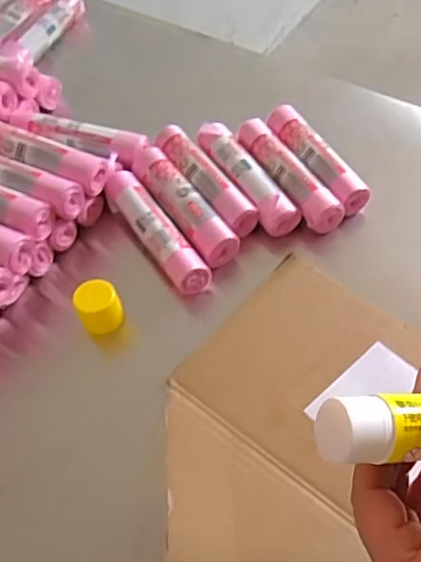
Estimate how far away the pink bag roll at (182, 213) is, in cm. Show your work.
Endpoints: (136, 152), (232, 260)
Real size ≈ 11.7 cm
Apparent size = sqrt((232 - 136)^2 + (260 - 152)^2) = 144 px
Focal length ≈ 560 px
Depth = focal length * real size / apparent size = 560 * 11.7 / 144 = 45.5 cm
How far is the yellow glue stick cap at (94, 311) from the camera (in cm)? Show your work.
Endpoints: (84, 281), (113, 334)
Real size ≈ 4.3 cm
Apparent size = sqrt((113 - 84)^2 + (334 - 281)^2) = 60 px
Depth = focal length * real size / apparent size = 560 * 4.3 / 60 = 40.1 cm
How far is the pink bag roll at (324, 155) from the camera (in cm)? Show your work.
Endpoints: (276, 107), (363, 209)
Real size ≈ 11.4 cm
Apparent size = sqrt((363 - 276)^2 + (209 - 107)^2) = 134 px
Depth = focal length * real size / apparent size = 560 * 11.4 / 134 = 47.6 cm
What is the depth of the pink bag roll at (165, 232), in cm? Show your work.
Endpoints: (109, 173), (203, 292)
Real size ≈ 11.7 cm
Apparent size = sqrt((203 - 109)^2 + (292 - 173)^2) = 152 px
Depth = focal length * real size / apparent size = 560 * 11.7 / 152 = 43.1 cm
